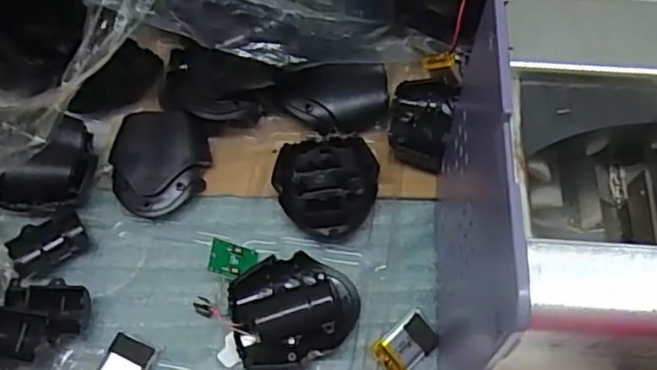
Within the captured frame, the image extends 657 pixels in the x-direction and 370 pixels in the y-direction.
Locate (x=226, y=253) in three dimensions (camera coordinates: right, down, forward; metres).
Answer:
(-0.051, 0.034, 0.305)

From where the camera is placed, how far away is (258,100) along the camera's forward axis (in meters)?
0.343

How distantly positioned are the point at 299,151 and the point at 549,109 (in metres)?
0.153

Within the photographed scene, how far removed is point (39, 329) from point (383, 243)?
17.0 centimetres

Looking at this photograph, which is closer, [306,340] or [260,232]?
[306,340]

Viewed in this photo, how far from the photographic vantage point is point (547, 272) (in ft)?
0.529

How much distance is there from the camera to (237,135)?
13.78 inches

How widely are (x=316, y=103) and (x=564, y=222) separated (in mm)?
144

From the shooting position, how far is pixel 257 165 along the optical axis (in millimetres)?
343

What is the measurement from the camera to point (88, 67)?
25.8 centimetres

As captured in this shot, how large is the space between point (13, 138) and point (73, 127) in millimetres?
75

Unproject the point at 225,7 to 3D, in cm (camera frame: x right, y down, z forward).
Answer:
(-4.7, -8.2, 28.4)

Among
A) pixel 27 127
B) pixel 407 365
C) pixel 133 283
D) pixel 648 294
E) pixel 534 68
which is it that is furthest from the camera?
pixel 133 283

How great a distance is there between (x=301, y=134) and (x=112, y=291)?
131mm

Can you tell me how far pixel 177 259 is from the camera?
1.058ft

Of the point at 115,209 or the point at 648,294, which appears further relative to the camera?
the point at 115,209

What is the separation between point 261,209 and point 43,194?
11.5 cm

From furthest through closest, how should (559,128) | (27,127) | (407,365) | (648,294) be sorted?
(407,365), (27,127), (559,128), (648,294)

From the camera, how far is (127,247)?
0.322m

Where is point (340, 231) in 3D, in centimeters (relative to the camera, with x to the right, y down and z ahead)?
(0.6, 2.4, 31.6)

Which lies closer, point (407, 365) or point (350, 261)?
point (407, 365)

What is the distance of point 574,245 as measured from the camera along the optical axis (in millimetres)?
165

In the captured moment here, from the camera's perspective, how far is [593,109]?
215 mm
